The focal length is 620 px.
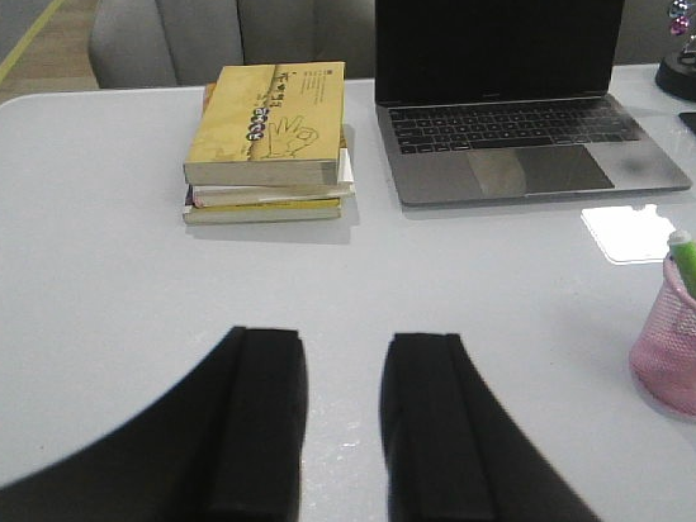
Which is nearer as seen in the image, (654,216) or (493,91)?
(654,216)

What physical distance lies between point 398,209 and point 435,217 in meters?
0.038

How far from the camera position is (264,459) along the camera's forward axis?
0.082 m

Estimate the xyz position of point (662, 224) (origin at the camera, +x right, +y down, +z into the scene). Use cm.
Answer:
(30.5, -3.5, 60.6)

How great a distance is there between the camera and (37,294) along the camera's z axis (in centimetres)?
54.0

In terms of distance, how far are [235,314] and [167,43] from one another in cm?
67.6

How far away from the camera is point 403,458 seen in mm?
83

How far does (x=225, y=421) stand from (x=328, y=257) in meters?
0.485

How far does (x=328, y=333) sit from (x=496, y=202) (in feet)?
0.797

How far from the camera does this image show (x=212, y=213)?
602 millimetres

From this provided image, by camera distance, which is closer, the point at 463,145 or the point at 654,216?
the point at 654,216

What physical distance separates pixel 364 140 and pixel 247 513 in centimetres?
67.9

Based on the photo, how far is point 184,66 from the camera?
1051 mm

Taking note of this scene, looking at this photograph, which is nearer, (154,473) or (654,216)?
(154,473)

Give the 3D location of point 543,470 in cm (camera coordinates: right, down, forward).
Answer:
(2.5, 2.6, 8.0)

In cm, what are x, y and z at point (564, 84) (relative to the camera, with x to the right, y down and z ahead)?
(27.5, -22.5, 78.3)

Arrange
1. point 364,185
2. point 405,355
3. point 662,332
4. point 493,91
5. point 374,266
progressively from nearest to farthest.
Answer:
point 405,355, point 662,332, point 374,266, point 364,185, point 493,91

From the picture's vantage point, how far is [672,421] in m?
0.443

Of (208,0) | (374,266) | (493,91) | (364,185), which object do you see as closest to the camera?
(374,266)

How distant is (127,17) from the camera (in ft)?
3.113

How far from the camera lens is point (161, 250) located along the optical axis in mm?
583

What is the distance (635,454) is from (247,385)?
402mm

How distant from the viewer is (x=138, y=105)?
31.36 inches
